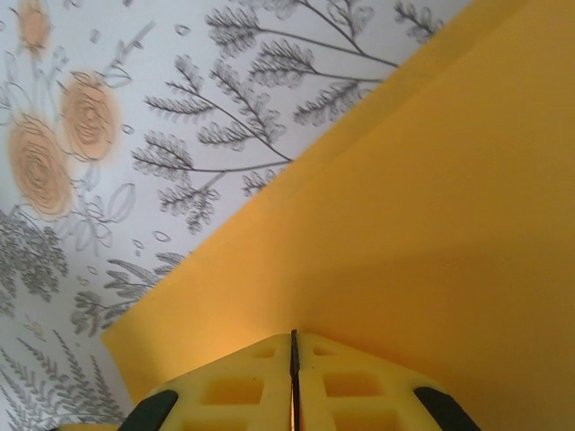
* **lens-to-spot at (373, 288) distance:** 8.7 centimetres
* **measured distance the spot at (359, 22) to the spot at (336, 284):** 6.2 centimetres
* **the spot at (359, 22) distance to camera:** 7.4 centimetres
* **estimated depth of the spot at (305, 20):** 7.9 centimetres
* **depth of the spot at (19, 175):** 15.1 centimetres
